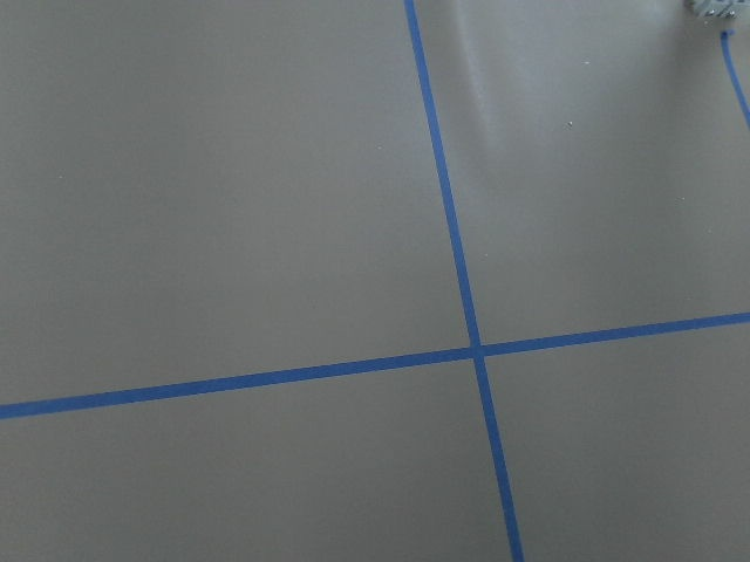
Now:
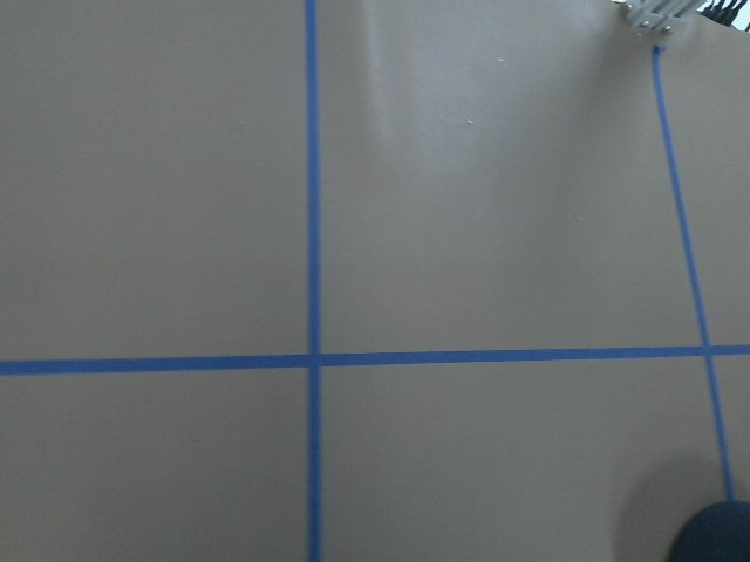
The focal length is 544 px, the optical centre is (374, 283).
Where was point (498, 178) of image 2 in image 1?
[605, 171]
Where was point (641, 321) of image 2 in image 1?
out of view
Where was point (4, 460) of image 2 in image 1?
[242, 464]
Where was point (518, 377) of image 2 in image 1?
[653, 348]
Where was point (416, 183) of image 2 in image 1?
[535, 184]
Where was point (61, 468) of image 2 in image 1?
[288, 466]
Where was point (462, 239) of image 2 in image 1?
[583, 229]
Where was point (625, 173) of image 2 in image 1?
[715, 152]
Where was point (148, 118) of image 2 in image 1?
[305, 158]
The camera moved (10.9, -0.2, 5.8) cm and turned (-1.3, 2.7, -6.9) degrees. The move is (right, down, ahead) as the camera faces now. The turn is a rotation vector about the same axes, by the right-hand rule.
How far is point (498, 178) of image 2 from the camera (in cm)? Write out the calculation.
Same point in image 1: (605, 171)
Lens distortion: small
With the camera's turn undone = (605, 171) rotated by (1.3, -2.7, 6.9) degrees = (589, 187)
Disparity in x = 589 - 498 = 91 px
Pixels from centre = 589 - 374 = 215 px
Depth = (focal length * move right - pixels from centre * move ahead) / disparity = (544 * 10.9 - 215 * 5.8) / 91 = (5929.6 - 1247) / 91 = 4682.6 / 91 = 51.5 cm
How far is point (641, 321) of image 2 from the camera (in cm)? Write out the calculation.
Same point in image 1: out of view, so can't triangulate
Estimated depth: about 53.5 cm
